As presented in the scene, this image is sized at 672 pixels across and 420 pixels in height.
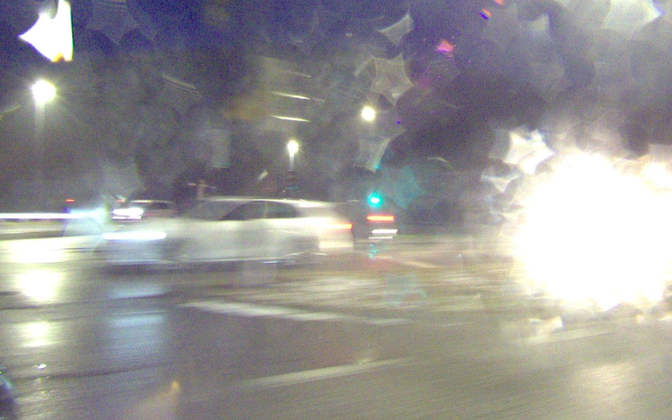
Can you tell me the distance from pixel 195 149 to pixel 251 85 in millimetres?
1351

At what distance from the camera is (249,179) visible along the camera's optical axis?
800 centimetres

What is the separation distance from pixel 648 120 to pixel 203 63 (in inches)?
339

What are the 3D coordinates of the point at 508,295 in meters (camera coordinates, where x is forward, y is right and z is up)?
(7.36, 2.41, -1.16)

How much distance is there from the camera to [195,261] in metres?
9.94

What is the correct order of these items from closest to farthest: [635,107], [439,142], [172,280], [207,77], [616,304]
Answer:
[616,304] → [207,77] → [172,280] → [635,107] → [439,142]

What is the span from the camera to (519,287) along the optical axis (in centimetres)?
813

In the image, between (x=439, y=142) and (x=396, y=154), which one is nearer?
(x=439, y=142)

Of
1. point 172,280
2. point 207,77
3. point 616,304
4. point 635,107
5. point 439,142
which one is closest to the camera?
point 616,304

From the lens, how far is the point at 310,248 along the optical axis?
436 inches

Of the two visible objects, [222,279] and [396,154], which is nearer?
[222,279]

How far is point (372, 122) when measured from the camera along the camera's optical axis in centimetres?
4146

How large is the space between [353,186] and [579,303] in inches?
1375

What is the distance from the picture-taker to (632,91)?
34.8 ft

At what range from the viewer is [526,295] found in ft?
24.3

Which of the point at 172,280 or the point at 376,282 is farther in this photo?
the point at 172,280

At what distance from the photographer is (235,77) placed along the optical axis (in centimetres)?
806

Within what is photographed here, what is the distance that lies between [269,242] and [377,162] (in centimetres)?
3168

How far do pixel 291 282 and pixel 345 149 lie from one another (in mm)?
34114

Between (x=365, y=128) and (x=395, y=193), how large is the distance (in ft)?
18.1

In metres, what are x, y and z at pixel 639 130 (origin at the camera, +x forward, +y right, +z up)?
(10.44, 6.09, 1.54)

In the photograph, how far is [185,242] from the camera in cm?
984

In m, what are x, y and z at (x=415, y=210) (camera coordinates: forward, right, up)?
(75.73, 11.55, 0.00)
